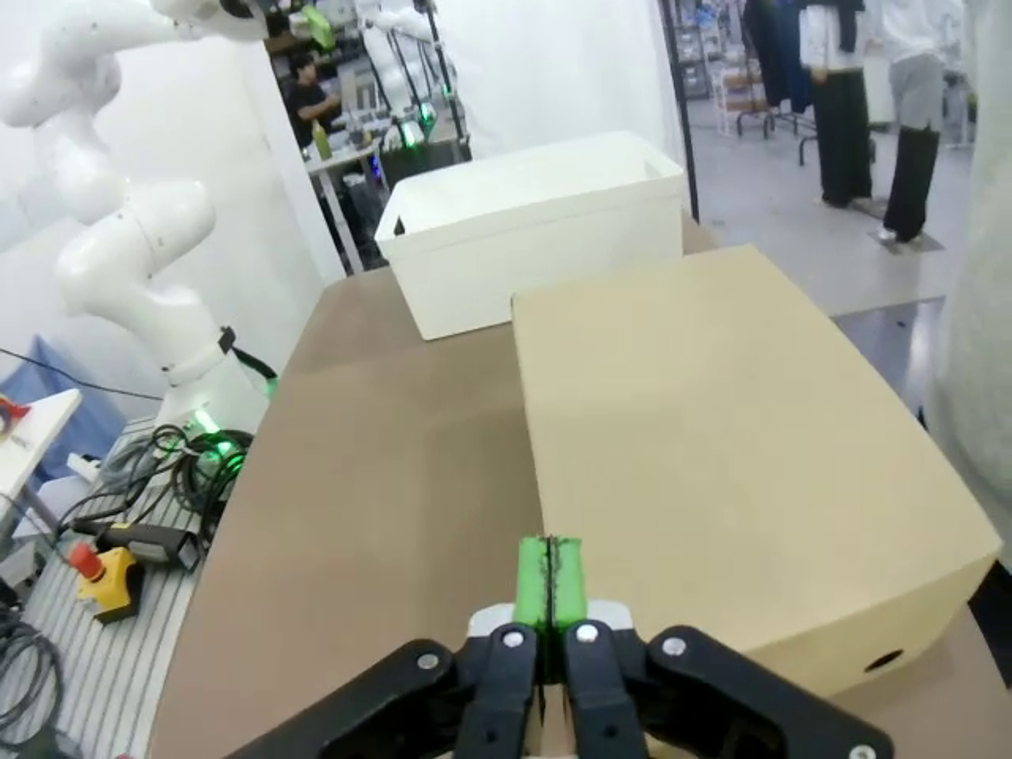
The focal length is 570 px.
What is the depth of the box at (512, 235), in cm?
63.7
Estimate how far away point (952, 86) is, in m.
2.68
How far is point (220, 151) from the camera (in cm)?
152.1
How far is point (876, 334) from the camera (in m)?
1.95
